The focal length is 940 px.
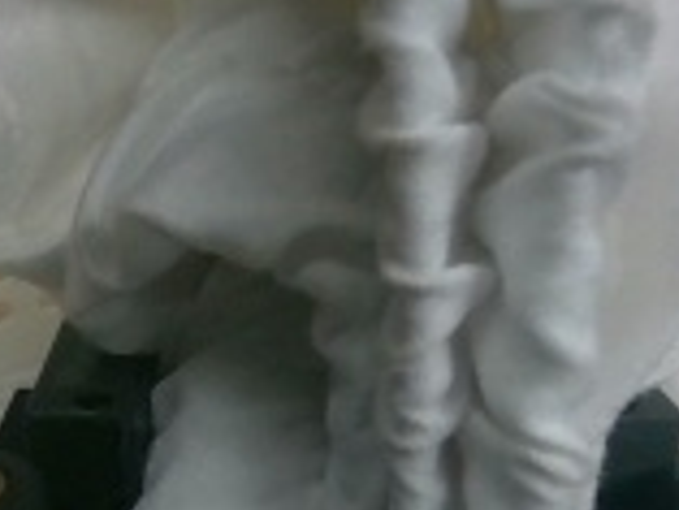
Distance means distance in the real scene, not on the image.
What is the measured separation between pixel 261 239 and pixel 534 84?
0.023m

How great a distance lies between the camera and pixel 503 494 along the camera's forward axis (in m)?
0.065

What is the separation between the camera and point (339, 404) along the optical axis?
0.074 metres

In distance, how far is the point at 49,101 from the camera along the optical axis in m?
0.086

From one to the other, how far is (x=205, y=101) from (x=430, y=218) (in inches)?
0.88

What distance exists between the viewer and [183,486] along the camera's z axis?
0.249ft

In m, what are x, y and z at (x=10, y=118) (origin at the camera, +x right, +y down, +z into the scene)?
(-0.031, -0.013, 0.085)

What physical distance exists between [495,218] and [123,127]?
0.110 ft

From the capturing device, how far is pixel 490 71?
0.063 meters

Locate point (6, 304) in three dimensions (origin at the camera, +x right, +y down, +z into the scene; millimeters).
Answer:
(-82, 12, 222)

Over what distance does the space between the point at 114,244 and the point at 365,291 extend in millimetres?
23

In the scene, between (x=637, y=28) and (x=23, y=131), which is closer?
(x=637, y=28)

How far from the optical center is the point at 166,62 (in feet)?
0.256

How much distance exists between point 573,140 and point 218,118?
0.027m

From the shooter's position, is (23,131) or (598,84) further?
(23,131)

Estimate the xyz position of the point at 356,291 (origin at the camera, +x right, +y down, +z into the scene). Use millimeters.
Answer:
(1, 3, 71)

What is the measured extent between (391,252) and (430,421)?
1.2 centimetres

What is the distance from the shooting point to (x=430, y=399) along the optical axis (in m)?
0.064

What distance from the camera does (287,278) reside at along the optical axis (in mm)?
74

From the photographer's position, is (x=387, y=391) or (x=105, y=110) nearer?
(x=387, y=391)

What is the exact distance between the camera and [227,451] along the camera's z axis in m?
0.078
